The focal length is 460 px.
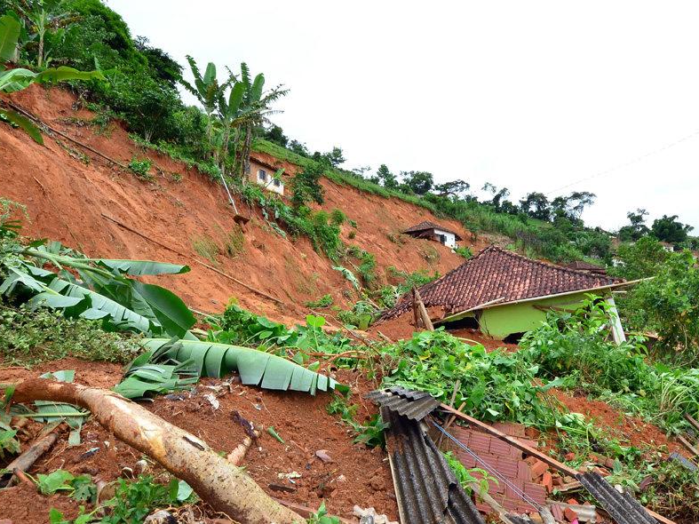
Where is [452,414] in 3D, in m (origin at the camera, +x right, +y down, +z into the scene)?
(1.00, 1.47, 4.35)

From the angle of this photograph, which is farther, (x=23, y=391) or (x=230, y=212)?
(x=230, y=212)

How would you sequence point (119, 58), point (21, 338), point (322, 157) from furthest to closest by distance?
1. point (322, 157)
2. point (119, 58)
3. point (21, 338)

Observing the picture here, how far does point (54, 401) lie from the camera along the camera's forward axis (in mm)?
2924

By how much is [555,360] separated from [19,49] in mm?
14831

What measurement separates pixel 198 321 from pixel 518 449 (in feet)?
15.8

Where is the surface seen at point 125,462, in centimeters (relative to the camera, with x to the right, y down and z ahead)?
(-131, 118, 282)

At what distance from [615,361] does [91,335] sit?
253 inches

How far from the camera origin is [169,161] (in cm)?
1466

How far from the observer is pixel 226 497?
193cm

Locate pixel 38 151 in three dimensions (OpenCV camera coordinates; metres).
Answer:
(-6.53, -2.34, 10.23)

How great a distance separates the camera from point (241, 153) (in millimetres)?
17179

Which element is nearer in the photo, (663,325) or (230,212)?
(663,325)

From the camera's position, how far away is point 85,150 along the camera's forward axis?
12406 millimetres

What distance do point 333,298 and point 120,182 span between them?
7.64 meters

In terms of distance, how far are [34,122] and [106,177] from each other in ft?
6.03

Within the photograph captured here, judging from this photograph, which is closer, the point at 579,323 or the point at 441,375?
the point at 441,375

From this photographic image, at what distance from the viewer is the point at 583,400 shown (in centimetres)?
537

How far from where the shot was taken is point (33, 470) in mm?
2686

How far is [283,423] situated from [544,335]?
4655 millimetres

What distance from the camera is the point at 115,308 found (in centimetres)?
485

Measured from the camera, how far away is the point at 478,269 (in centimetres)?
1479

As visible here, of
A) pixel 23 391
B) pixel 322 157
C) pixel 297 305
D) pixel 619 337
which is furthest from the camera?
pixel 322 157
